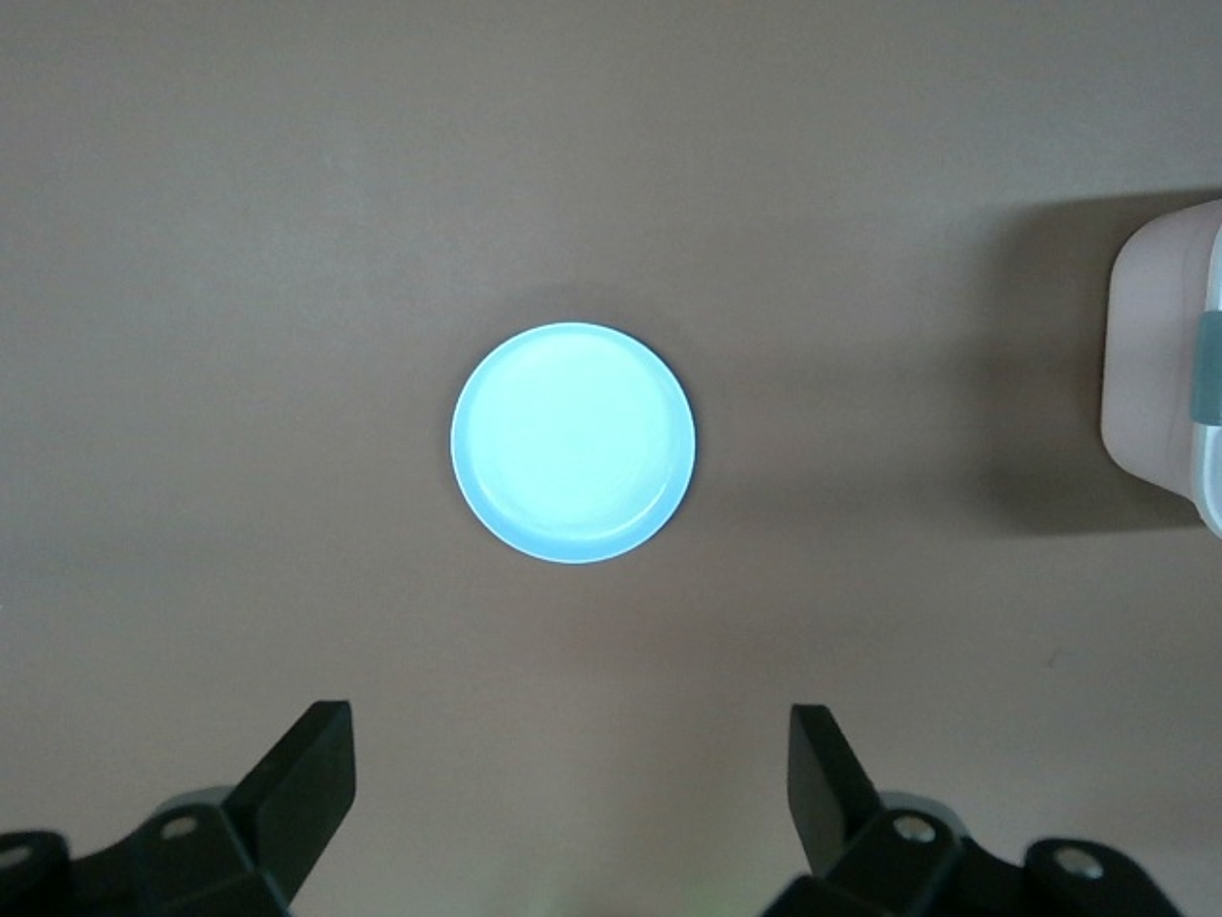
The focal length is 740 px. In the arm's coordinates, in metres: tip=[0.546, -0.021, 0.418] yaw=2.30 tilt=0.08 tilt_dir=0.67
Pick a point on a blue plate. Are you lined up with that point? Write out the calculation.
Blue plate: at (575, 446)
Spot straight below the gripper: (606, 454)
Gap right in the image ≈ -0.024 m
Gap up in the image ≈ 0.006 m
Image right, in the arm's axes = (cos(yaw), sin(yaw)) = (cos(2.30), sin(2.30)) = (-0.666, 0.746)
Image up, in the arm's axes = (-sin(yaw), cos(yaw)) = (-0.746, -0.666)
Move = gap right * image right + gap up * image up = -0.024 * (-0.666, 0.746) + 0.006 * (-0.746, -0.666) = (0.012, -0.022) m
Target = tip + move = (0.546, -0.021) + (0.012, -0.022) = (0.558, -0.043) m
Distance to move = sqrt(0.012^2 + (-0.022)^2) = 0.025 m
Lined up (within 0.02 m)? 0.025 >= 0.02, so no
